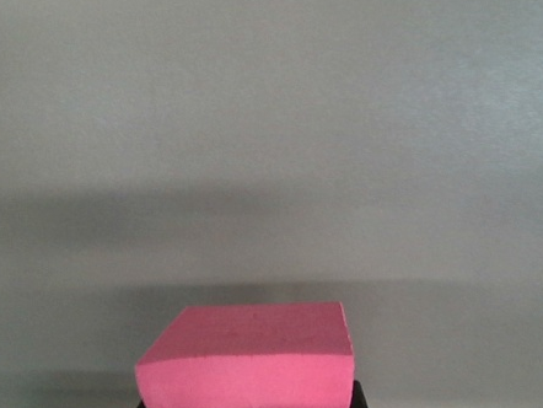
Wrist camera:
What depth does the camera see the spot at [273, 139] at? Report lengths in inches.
Close to 9.6 in.
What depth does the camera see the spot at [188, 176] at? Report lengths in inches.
Close to 9.9 in.
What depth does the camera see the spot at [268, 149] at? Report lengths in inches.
Close to 9.6 in.
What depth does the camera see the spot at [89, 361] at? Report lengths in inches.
Close to 10.6 in.
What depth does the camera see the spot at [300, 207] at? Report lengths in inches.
Close to 9.6 in.
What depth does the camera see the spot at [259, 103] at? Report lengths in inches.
Close to 9.6 in.
